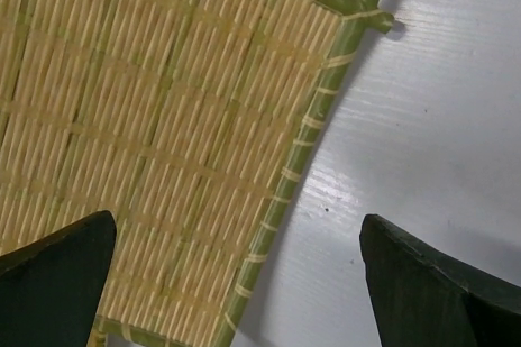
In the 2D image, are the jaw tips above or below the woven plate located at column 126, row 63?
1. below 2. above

1. below

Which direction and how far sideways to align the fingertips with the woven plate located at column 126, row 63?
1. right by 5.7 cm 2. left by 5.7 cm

2. left by 5.7 cm

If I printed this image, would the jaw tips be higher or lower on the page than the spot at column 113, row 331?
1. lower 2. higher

2. higher

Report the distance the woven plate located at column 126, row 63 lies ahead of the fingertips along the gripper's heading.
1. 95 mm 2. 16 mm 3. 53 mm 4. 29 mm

1. 95 mm

